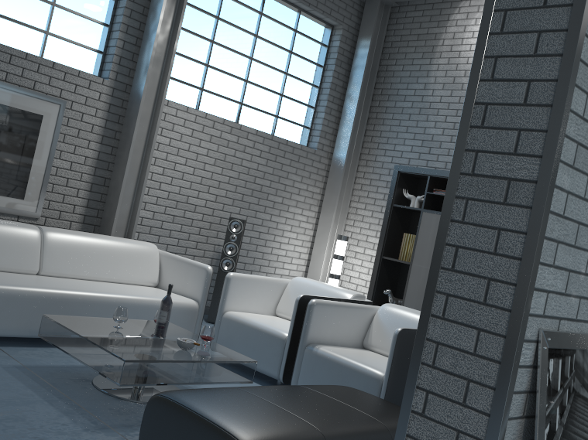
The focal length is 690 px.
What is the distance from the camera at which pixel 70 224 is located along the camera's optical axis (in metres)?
5.89

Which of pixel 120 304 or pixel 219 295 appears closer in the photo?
pixel 120 304

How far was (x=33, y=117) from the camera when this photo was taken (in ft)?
18.0

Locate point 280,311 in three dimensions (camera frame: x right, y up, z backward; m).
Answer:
(-0.11, -0.72, -5.47)

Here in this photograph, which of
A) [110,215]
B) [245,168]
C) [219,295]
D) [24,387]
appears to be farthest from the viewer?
[245,168]

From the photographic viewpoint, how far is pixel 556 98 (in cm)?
189

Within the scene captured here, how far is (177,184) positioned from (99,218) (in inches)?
34.7

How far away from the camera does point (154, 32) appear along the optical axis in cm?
587

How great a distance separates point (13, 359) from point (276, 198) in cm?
405

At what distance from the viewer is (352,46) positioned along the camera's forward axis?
8126 mm

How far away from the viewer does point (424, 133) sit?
24.9 feet

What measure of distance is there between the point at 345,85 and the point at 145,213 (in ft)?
10.1

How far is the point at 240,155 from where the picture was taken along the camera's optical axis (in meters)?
7.14

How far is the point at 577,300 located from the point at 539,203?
0.43 metres

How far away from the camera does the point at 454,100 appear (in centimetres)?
738

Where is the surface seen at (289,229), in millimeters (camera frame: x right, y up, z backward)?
(-54, -104, -7823)

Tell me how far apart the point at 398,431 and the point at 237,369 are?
1916 millimetres

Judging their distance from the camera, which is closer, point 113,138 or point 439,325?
point 439,325

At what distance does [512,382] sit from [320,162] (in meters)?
6.25

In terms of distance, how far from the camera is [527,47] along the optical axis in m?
1.98

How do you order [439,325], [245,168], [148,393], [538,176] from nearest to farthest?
[538,176], [439,325], [148,393], [245,168]

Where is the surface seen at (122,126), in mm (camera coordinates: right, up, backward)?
(-1538, 842, -6097)

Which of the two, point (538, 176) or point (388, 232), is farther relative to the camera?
point (388, 232)
